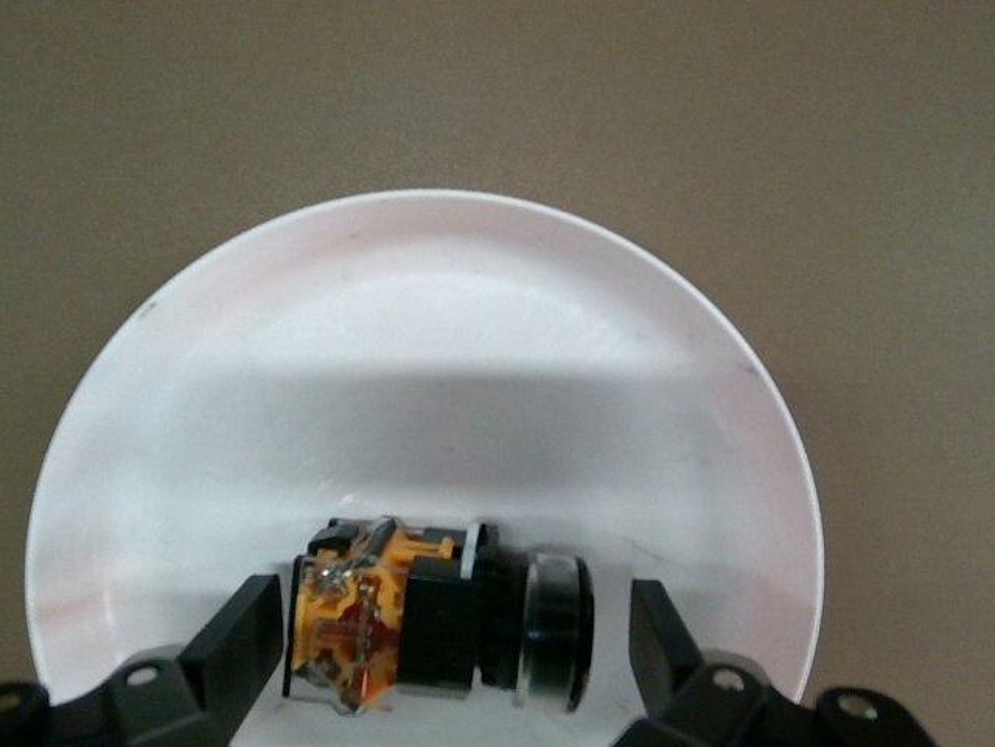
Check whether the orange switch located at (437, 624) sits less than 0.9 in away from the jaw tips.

No

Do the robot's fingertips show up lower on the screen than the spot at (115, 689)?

No.

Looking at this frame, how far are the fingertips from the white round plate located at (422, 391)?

Approximately 6 cm.

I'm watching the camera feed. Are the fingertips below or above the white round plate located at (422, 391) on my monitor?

Below.

